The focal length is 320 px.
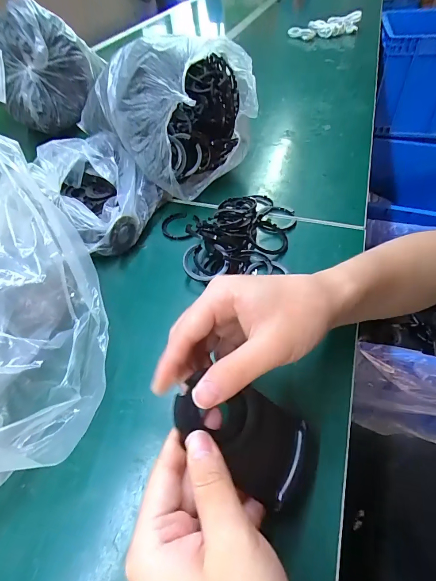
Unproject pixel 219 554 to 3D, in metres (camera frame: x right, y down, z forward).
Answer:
(0.001, 0.114, 0.138)

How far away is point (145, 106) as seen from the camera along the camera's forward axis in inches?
15.46

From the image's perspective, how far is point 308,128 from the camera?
1.929 ft

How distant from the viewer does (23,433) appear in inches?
8.96

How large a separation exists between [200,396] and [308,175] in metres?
0.407

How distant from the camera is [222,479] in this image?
0.167 m

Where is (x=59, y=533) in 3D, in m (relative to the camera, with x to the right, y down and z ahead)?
(-0.108, 0.165, 0.216)

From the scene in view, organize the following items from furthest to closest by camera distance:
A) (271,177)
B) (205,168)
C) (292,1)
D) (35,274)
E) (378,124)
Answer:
1. (292,1)
2. (378,124)
3. (271,177)
4. (205,168)
5. (35,274)

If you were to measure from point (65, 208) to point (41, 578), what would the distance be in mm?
338

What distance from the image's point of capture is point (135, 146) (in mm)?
413

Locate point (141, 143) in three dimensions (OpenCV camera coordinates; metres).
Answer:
(-0.098, -0.187, 0.406)

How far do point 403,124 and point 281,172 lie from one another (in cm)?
92.7

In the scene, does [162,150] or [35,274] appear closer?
[35,274]

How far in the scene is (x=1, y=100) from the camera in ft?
1.817

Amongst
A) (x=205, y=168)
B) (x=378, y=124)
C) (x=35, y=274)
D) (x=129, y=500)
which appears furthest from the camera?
(x=378, y=124)

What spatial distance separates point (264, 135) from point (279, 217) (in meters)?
0.238

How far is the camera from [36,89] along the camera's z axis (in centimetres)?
53.5

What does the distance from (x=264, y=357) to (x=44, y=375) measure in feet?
0.596

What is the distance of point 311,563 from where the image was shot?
0.192 meters

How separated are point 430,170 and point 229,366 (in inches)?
51.18

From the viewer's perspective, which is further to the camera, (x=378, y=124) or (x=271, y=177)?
(x=378, y=124)

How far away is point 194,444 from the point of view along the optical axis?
0.594 feet

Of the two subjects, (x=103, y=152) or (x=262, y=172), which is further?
(x=262, y=172)
